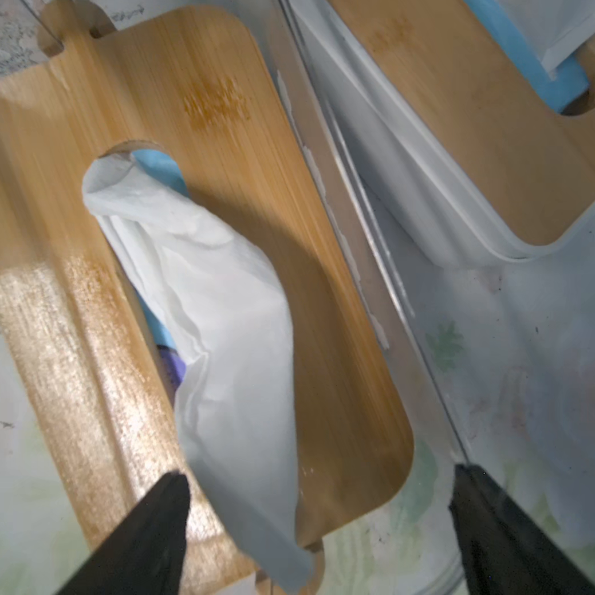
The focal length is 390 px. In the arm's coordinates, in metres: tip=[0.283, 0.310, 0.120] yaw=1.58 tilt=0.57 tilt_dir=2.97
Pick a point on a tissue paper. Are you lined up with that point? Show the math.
Tissue paper: at (205, 281)
Where the gripper would land: (301, 437)
Gap right in the picture ≈ -0.031 m
Gap up in the picture ≈ 0.047 m
Picture right, in the arm's axes = (cos(yaw), sin(yaw)) = (cos(1.58), sin(1.58)) = (-0.009, 1.000)
Picture up, in the arm's axes = (-sin(yaw), cos(yaw)) = (-1.000, -0.009)
Move = gap right × picture right + gap up × picture up = -0.031 × (-0.009, 1.000) + 0.047 × (-1.000, -0.009) = (-0.047, -0.031) m
Target = tip + move = (0.283, 0.310) + (-0.047, -0.031) = (0.236, 0.279) m
Distance to move = √((-0.047)² + (-0.031)²) = 0.056 m
Lined up (within 0.02 m)? 0.056 ≥ 0.02, so no
